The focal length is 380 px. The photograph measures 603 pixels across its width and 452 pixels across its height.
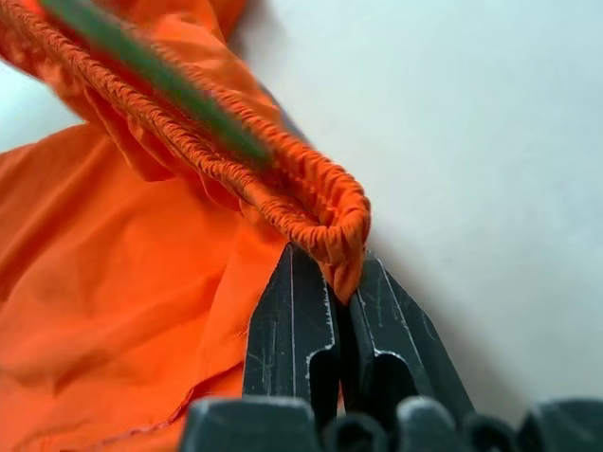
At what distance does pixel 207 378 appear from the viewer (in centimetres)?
12.7

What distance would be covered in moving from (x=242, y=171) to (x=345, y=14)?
216 millimetres

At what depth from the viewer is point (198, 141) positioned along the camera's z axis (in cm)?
8.6

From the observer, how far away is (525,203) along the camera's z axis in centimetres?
15.0

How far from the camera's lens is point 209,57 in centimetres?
16.6

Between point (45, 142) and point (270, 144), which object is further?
point (45, 142)

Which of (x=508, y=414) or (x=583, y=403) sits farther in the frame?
(x=508, y=414)

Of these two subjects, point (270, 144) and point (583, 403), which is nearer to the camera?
point (583, 403)

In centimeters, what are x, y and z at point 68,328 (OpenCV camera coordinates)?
(-10.8, 4.7, 17.1)

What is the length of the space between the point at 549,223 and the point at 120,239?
0.19 metres

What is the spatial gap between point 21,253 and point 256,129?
0.669 feet

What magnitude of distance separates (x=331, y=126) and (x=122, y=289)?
0.443ft

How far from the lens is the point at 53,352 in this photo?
163mm

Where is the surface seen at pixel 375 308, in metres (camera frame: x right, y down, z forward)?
(0.013, 0.014, 0.065)

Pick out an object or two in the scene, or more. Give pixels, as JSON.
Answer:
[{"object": "wire", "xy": [150, 79]}]

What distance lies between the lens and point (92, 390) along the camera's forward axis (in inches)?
6.04

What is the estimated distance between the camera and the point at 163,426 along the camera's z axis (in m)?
0.13

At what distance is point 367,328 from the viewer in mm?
62
